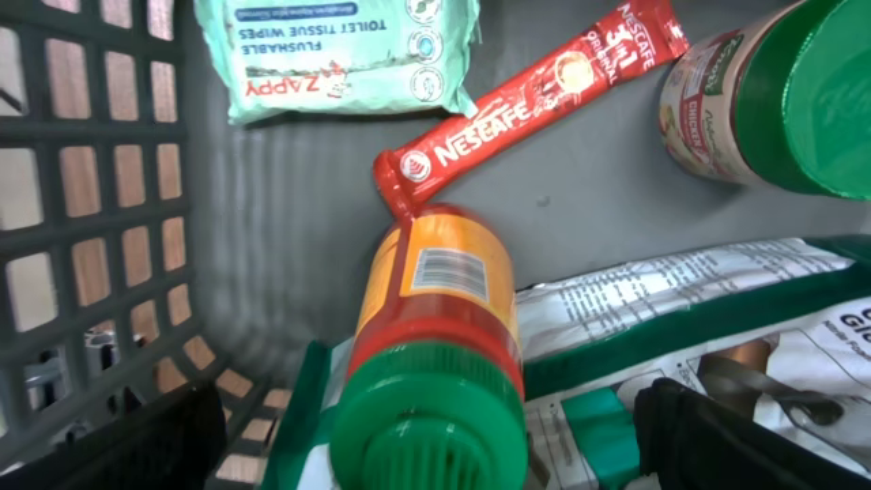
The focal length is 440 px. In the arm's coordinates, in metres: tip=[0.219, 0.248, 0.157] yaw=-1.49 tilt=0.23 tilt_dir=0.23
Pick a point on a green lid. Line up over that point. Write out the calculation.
Green lid: pixel (430, 428)
Where the gripper would land: (432, 402)
Error right in the picture ~ 0.000 m
Error up in the picture ~ -0.004 m
Picture right, in the arm's axes = (cos(yaw), sin(yaw)) = (cos(-1.49), sin(-1.49)) = (0.081, -0.997)
Picture up, in the arm's axes = (-sin(yaw), cos(yaw)) = (0.997, 0.081)
Move = error right * picture right + error up * picture up = 0.000 * (0.081, -0.997) + (-0.004) * (0.997, 0.081) = (-0.004, 0.000) m
Goal = tip + move = (0.219, 0.248) + (-0.004, 0.000) = (0.215, 0.248) m
Distance to move = sqrt((-0.004)**2 + 0.000**2) = 0.004 m
Lined up before the move (within 0.02 m)? 0.004 < 0.02, so yes
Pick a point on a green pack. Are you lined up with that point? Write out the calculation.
Green pack: pixel (368, 56)
Where the gripper would land: (432, 402)
Error right in the picture ~ -0.032 m
Error up in the picture ~ 0.089 m
Picture right, in the arm's axes = (cos(yaw), sin(yaw)) = (cos(-1.49), sin(-1.49)) = (0.081, -0.997)
Picture up, in the arm's axes = (-sin(yaw), cos(yaw)) = (0.997, 0.081)
Move = error right * picture right + error up * picture up = -0.032 * (0.081, -0.997) + 0.089 * (0.997, 0.081) = (0.086, 0.039) m
Goal = tip + move = (0.219, 0.248) + (0.086, 0.039) = (0.305, 0.287) m
Distance to move = sqrt(0.086**2 + 0.039**2) = 0.094 m
Lined up (within 0.02 m)? 0.094 >= 0.02, so no
